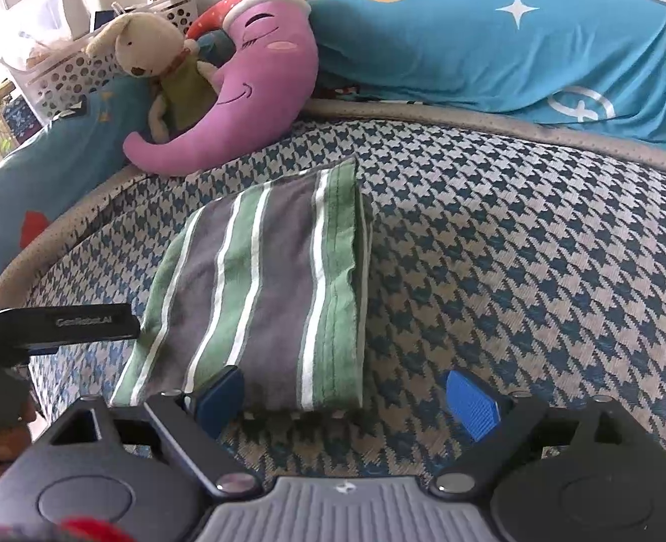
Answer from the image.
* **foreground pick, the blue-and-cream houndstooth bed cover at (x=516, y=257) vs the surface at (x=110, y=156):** The blue-and-cream houndstooth bed cover at (x=516, y=257).
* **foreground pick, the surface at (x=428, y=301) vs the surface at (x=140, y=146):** The surface at (x=428, y=301).
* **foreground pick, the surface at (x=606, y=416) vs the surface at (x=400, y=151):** The surface at (x=606, y=416).
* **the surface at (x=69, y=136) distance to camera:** 41.0 centimeters.
